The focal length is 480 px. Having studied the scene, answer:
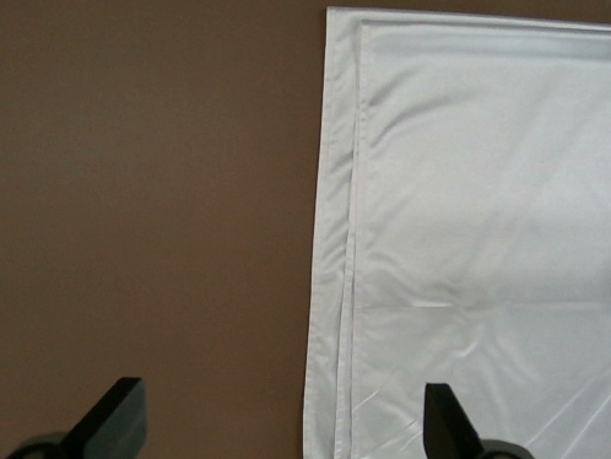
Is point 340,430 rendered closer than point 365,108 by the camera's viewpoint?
No

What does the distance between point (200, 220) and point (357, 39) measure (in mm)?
292

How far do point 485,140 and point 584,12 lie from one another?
199 mm

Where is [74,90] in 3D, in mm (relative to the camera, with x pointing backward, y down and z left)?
(-571, -167, 277)

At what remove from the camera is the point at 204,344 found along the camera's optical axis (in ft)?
2.001

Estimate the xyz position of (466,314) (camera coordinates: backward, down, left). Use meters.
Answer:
(-0.616, 0.111, -0.211)

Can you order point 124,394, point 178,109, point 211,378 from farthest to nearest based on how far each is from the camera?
point 211,378
point 178,109
point 124,394

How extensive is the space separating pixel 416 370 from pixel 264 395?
20.2 cm

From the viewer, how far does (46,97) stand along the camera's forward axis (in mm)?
571

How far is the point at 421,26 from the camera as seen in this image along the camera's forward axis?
570mm

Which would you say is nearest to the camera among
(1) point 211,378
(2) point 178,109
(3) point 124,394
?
(3) point 124,394

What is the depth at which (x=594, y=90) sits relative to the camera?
587 millimetres

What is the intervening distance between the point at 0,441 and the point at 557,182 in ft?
2.586

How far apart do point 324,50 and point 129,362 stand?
0.460 metres

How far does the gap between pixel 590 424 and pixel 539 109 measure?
1.413 ft

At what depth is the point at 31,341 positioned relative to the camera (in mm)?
602

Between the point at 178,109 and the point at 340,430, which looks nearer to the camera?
the point at 178,109

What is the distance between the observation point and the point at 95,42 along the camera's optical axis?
0.566m

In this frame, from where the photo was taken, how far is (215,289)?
60.2cm

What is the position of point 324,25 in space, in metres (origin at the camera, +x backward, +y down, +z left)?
(-0.571, -0.247, -0.023)

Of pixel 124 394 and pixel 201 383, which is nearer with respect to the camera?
pixel 124 394

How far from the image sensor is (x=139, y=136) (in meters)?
0.579

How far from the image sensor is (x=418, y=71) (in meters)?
0.578
